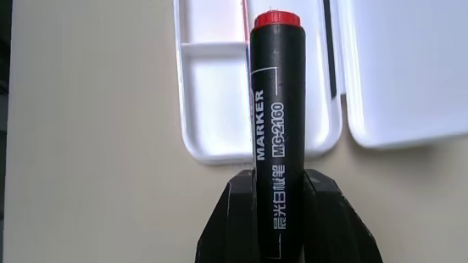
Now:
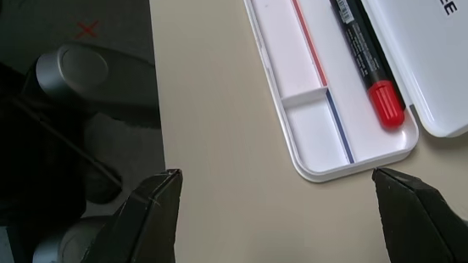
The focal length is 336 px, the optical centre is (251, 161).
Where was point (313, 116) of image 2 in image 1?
[223, 76]
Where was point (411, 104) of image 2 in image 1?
[343, 94]
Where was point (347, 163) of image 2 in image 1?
[250, 147]
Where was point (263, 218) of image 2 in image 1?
[129, 197]
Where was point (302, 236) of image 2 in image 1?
[174, 227]
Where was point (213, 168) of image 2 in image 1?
[74, 119]
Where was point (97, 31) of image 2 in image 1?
out of view
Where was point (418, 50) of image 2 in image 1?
[372, 25]
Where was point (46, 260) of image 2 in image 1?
out of view
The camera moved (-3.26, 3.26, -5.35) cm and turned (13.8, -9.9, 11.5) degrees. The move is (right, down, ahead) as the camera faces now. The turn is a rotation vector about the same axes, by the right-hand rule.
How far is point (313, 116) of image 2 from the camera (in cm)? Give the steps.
Same point in image 1: (223, 76)
Lens distortion: small
Without the rotation = (223, 76) rotated by (-13.8, 9.9, -11.5) degrees = (273, 160)
Shift in y = 160 − 116 = 44 px
Pixels from centre = 160 − 161 = -1 px
Depth = (focal length × move down − pixels from centre × move ahead) / shift = (336 × 3.26 − (-1) × (-5.35)) / 44 = (1095.36 − 5.35) / 44 = 1090.01 / 44 = 24.8 cm
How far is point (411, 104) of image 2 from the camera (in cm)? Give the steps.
Same point in image 1: (343, 94)
Lens distortion: small
Without the rotation = (343, 94) rotated by (-13.8, 9.9, -11.5) degrees = (398, 150)
Shift in y = 150 − 104 = 46 px
Pixels from centre = 150 − 161 = -11 px
Depth = (focal length × move down − pixels from centre × move ahead) / shift = (336 × 3.26 − (-11) × (-5.35)) / 46 = (1095.36 − 58.85) / 46 = 1036.51 / 46 = 22.5 cm
